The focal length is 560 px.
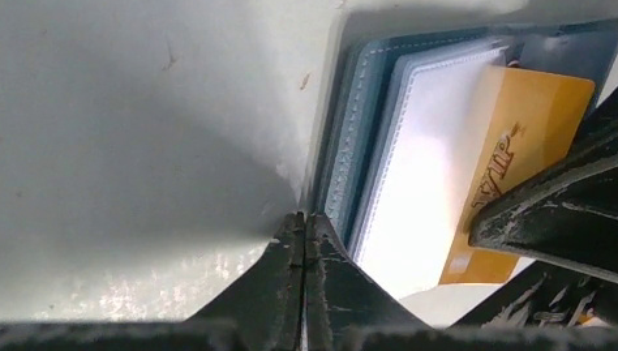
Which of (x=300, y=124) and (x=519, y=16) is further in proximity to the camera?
(x=519, y=16)

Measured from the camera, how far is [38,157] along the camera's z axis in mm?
94

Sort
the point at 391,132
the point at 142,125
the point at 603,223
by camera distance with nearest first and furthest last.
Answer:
the point at 142,125 → the point at 391,132 → the point at 603,223

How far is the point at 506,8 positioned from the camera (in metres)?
0.17

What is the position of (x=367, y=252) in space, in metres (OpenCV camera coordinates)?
(0.018, 0.023, 0.172)

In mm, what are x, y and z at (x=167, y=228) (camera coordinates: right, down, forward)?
(-31, 11, 122)

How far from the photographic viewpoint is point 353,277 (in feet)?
0.33

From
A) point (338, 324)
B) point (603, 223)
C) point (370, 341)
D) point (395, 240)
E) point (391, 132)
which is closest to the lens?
point (370, 341)

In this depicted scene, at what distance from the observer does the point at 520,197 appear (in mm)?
195

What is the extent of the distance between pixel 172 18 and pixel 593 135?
164mm

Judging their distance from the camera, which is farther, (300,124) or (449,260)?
(449,260)

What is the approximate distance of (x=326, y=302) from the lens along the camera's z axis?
88mm

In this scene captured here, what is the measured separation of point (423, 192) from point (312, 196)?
4.2 cm

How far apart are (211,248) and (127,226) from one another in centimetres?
2.6

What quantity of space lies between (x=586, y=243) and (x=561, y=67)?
65mm

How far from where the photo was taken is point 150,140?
0.11 m

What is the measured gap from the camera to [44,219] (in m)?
0.10

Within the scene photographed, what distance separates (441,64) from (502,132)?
4.9 cm

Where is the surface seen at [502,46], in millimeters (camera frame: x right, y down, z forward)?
(59, -39, 169)

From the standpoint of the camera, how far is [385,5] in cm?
13.5

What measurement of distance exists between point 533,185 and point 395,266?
5.7 cm

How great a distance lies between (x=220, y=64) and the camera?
0.11 metres

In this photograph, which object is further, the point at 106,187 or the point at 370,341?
the point at 106,187
